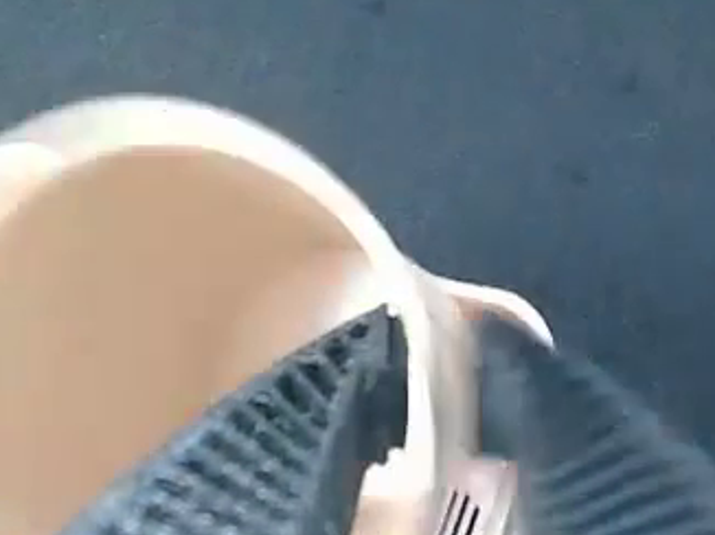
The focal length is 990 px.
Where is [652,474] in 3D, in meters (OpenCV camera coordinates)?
(0.030, 0.021, 0.100)

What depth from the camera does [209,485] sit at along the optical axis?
0.101m

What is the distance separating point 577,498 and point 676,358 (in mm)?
267

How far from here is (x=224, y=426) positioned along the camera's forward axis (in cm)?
10.8

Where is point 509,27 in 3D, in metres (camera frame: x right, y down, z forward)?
(0.063, -0.100, 0.404)

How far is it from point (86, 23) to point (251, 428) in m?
0.375

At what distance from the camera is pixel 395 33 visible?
0.413 metres

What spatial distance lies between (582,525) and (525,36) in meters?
0.331

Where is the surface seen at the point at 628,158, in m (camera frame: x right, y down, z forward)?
(0.105, -0.042, 0.375)

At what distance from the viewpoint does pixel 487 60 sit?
1.314 feet

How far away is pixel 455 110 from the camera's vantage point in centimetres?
39.6

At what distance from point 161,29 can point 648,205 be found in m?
0.222

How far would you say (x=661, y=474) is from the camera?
10.0cm

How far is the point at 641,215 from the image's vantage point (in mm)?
367

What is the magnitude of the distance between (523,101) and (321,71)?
8.6 centimetres

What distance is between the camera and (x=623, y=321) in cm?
35.7

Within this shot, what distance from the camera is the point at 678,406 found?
0.345 metres

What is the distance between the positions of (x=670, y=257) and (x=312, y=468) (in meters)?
0.285
